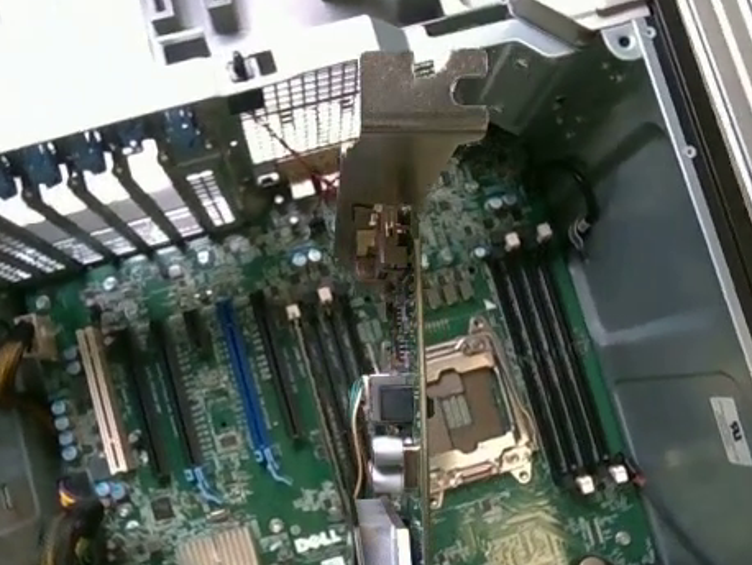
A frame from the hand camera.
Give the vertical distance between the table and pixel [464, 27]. 6.2 inches.
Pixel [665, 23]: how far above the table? 6.9 inches.
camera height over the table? 16.2 inches.
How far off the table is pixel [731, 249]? 6.9 inches.
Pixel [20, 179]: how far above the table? 5.3 inches.
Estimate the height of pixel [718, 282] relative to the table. 6.8 inches.
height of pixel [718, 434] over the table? 4.9 inches.
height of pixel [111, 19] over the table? 0.0 inches.
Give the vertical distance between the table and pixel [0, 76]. 0.0 inches.
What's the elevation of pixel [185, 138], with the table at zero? 5.6 inches.
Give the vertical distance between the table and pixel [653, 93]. 6.7 inches.
